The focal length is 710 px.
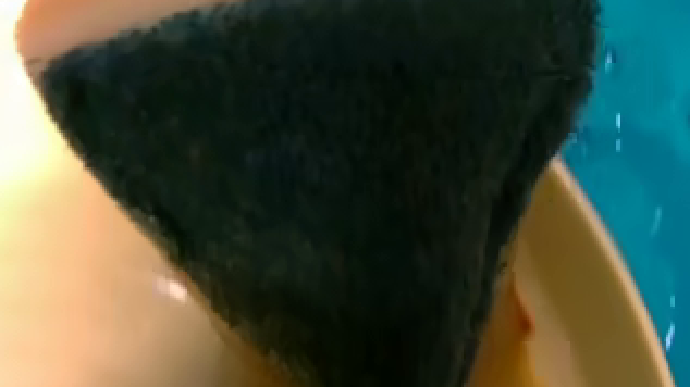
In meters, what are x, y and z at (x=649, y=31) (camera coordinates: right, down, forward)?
(0.049, -0.026, 0.110)

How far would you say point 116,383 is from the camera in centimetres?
10.5

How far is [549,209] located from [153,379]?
62mm

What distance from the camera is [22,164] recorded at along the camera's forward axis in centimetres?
10.5

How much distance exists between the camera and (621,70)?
109 mm

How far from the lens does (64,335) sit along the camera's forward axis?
10.5 cm

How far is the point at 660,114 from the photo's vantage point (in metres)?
0.109

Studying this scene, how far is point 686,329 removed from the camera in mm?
107

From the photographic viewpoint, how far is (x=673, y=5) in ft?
0.362

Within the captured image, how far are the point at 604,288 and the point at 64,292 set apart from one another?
0.077m

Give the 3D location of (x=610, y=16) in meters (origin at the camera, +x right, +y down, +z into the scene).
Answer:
(0.043, -0.028, 0.110)

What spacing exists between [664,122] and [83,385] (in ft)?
0.317

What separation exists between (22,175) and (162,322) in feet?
0.097

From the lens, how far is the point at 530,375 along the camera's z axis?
10.2 centimetres

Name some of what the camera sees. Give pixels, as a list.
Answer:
- sponge (353, 155)
